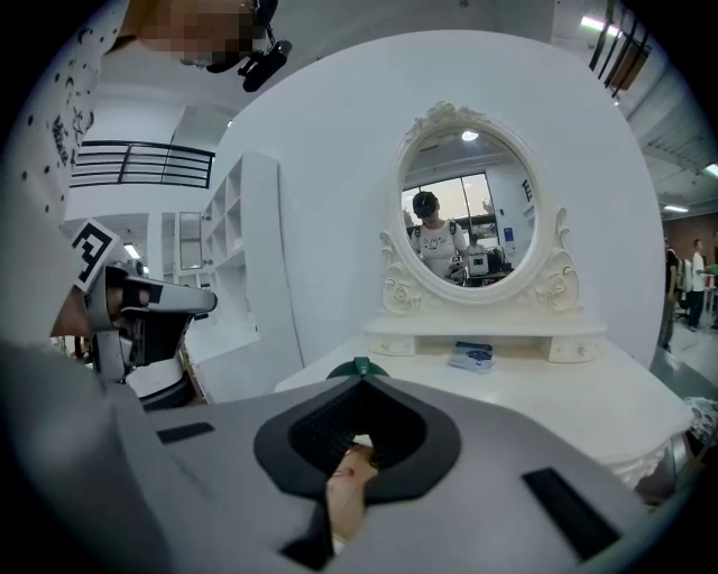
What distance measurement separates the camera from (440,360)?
0.443 m

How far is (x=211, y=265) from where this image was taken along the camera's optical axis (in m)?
1.319

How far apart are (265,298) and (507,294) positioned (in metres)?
1.089

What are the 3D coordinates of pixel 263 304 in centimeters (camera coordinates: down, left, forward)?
(7.6, 55.1, 87.6)

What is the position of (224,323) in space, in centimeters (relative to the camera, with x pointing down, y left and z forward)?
(27.8, 116.3, 120.9)

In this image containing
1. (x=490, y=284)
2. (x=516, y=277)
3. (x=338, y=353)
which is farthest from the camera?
(x=338, y=353)

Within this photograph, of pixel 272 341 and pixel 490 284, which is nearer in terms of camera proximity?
pixel 490 284

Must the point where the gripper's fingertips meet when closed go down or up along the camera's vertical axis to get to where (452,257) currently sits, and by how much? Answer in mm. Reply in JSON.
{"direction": "up", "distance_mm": 166}

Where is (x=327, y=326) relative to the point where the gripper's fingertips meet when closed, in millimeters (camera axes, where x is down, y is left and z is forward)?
(140, 176, 783)

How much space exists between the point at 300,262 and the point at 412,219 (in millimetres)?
651

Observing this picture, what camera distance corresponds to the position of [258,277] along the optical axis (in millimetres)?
860

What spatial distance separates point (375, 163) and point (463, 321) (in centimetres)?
68.6

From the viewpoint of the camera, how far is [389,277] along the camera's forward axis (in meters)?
0.611

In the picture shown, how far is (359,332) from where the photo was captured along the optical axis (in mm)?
777

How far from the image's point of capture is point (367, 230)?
0.674 m

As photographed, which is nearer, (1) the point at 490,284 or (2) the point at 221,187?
(1) the point at 490,284

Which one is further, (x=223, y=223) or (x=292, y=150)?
(x=223, y=223)

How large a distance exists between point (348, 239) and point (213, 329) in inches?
55.76

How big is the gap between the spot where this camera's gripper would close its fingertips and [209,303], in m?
0.193

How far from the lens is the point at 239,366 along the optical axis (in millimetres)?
730

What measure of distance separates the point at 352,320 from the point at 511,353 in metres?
0.625

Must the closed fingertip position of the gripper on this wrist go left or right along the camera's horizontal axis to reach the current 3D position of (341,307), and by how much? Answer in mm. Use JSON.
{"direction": "left", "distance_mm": 87}

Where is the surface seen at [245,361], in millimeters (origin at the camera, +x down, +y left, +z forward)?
(375, 614, 759)

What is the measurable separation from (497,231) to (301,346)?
1170mm

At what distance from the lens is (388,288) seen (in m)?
0.617

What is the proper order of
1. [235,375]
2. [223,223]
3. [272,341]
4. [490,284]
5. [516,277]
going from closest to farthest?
[516,277] < [490,284] < [235,375] < [272,341] < [223,223]

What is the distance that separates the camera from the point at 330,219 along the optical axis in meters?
0.767
